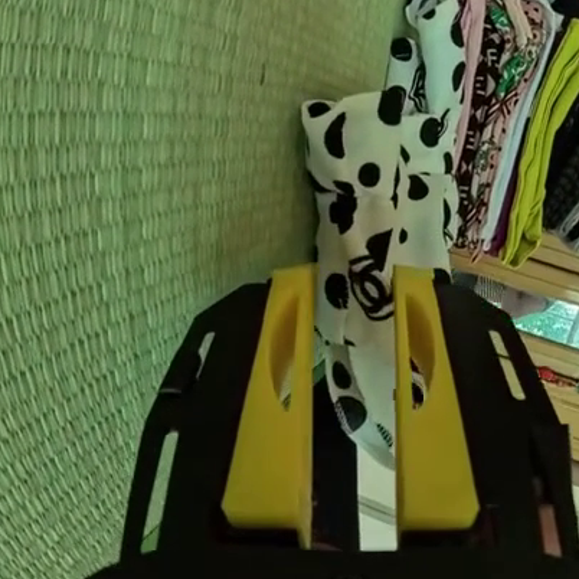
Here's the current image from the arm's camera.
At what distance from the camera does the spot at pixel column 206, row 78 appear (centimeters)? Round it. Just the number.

13

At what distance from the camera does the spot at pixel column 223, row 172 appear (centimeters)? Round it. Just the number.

16

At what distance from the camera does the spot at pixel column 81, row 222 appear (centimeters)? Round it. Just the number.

11

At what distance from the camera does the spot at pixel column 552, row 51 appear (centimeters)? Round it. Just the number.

44

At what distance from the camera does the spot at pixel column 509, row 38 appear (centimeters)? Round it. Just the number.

45

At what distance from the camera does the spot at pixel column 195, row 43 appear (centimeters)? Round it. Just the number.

12

